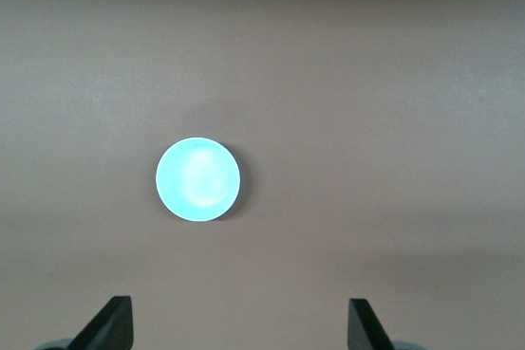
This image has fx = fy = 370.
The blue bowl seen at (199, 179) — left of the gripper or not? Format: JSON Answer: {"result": true}
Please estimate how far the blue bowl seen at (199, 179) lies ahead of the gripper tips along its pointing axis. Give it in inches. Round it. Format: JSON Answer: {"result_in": 15}
